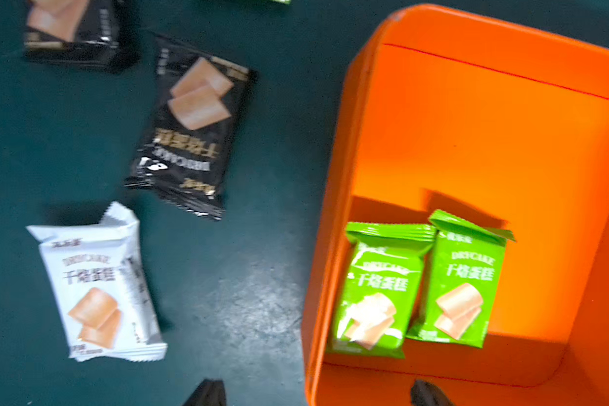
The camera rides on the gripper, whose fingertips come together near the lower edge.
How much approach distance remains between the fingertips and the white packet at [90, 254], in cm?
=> About 8.5 cm.
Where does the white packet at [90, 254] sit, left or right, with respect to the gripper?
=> Left for the white packet at [90, 254].
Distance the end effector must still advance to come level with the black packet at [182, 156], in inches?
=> Approximately 4.1 in.
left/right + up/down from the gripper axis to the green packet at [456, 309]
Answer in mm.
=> The gripper should go 81 mm right and 45 mm down.
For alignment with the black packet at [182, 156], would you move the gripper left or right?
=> I'd say left.
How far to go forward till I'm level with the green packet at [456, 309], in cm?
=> Roughly 8.9 cm ahead of the tips.
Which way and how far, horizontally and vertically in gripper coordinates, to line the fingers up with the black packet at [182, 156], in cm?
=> To center the black packet at [182, 156] on the tool axis, the gripper moves 7.2 cm left and 3.8 cm up.
